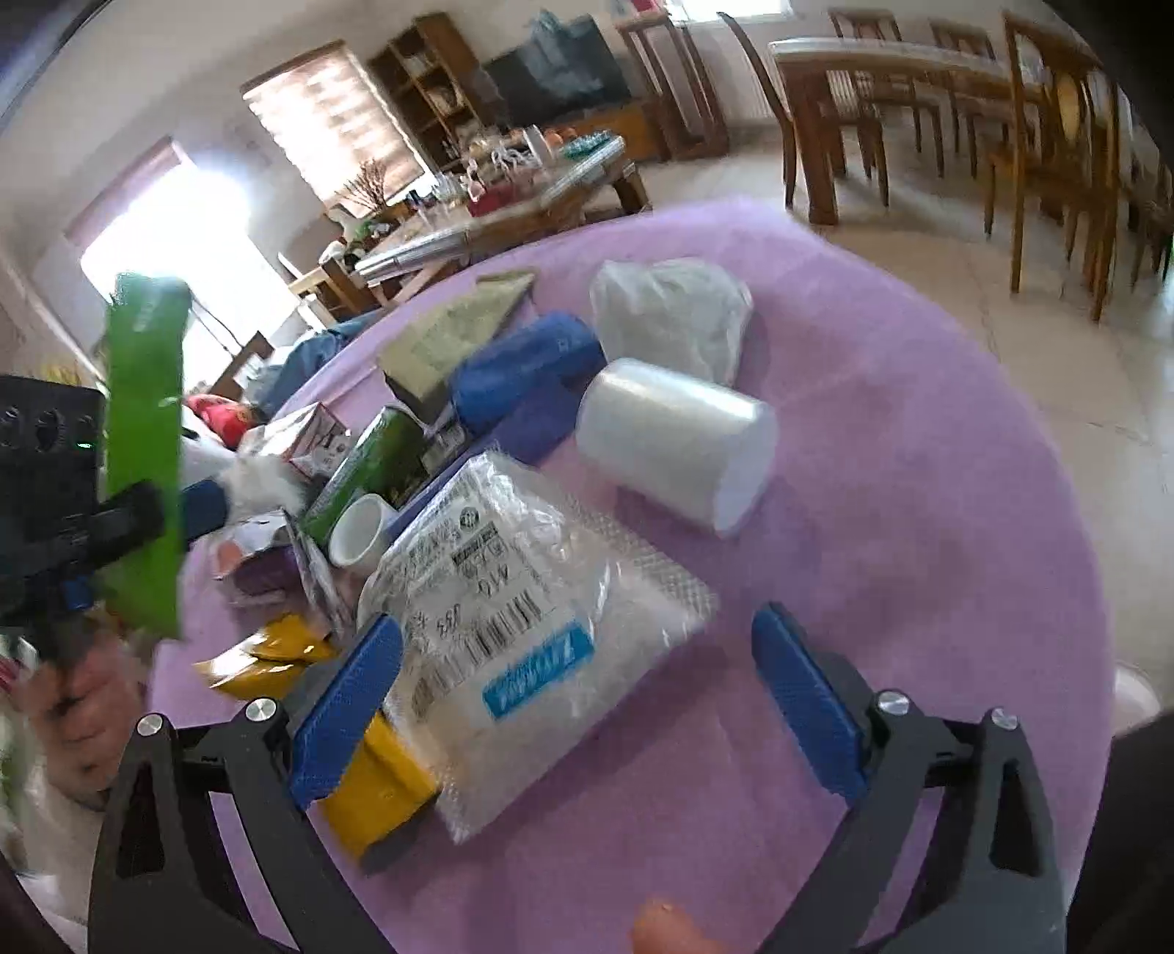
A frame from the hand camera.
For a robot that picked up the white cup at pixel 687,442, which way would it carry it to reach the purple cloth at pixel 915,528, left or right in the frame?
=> right
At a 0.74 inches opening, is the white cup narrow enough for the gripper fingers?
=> nope
